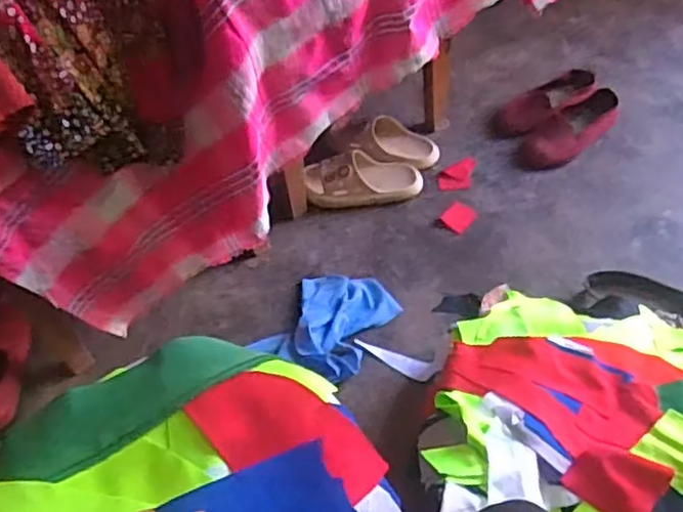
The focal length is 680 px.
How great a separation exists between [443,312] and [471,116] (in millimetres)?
454

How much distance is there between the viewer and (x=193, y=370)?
556 millimetres

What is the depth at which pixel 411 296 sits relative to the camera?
1.104 meters

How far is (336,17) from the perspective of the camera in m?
0.846

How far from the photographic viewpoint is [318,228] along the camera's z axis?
3.928 feet

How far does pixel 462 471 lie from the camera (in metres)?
0.794

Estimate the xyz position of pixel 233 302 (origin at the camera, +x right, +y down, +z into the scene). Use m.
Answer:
(-0.175, 0.076, 1.108)

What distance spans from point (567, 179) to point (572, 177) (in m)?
0.011

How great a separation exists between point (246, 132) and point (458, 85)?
707 mm

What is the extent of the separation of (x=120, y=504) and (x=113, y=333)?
1.699 feet

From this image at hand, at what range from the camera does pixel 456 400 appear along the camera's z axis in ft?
2.757

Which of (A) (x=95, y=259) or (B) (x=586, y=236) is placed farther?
(B) (x=586, y=236)

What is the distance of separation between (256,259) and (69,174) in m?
0.389

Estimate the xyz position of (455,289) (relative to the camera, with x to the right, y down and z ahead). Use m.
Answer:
(0.186, 0.054, 1.114)

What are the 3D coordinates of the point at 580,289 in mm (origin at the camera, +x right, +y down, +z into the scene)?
(383, 53, 1094)

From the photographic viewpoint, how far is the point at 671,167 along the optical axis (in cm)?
125.4

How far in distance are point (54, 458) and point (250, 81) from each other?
479 millimetres

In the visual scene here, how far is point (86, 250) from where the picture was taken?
0.903 meters

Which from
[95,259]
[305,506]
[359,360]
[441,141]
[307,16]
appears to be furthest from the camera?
[441,141]

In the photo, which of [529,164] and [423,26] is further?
[529,164]

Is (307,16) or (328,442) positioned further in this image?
(307,16)

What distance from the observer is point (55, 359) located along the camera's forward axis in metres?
1.029

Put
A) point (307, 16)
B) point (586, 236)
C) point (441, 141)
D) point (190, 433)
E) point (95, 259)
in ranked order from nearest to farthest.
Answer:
point (190, 433) → point (307, 16) → point (95, 259) → point (586, 236) → point (441, 141)
